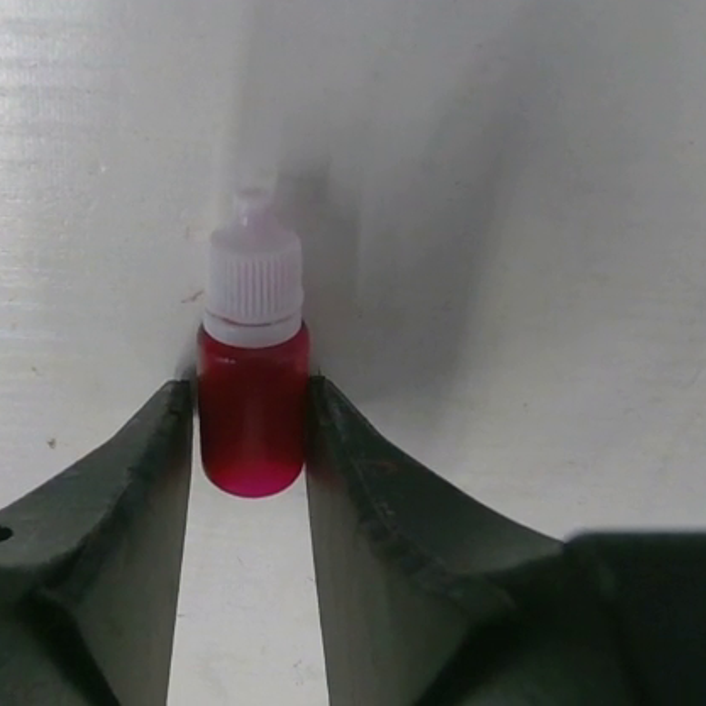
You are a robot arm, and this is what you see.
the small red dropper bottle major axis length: 5.8 cm
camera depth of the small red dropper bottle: 12.5 cm
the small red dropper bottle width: 2.0 cm
